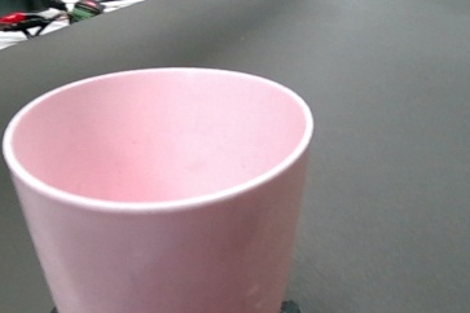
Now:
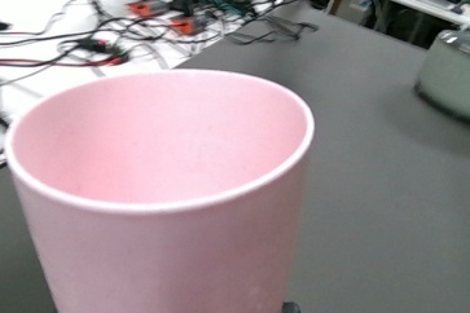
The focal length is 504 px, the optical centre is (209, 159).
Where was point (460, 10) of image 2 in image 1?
out of view
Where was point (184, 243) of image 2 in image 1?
moved
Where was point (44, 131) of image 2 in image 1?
moved
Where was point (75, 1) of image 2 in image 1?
out of view
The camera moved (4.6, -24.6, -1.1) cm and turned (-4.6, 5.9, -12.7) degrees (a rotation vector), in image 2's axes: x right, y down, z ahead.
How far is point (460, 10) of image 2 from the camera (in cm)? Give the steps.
In image 1: out of view, so can't triangulate
Estimated depth ≈ 250.2 cm
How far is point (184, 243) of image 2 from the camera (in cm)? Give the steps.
In image 1: it moved, so can't triangulate
Estimated depth ≈ 8.9 cm
